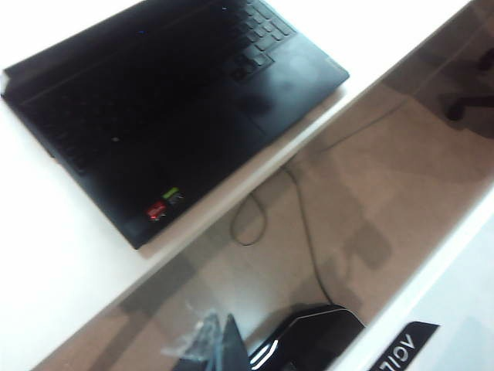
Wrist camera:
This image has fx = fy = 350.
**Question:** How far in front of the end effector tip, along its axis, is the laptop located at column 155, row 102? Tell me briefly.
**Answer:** Estimated 34.9 cm.

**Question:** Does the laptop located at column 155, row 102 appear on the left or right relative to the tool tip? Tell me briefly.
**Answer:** Should be left.

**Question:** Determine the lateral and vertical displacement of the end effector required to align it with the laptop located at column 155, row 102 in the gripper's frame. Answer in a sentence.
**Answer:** It's 11.1 cm to the left and 3.6 cm down in the gripper's frame.

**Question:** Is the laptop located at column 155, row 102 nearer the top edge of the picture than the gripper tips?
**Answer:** Yes.

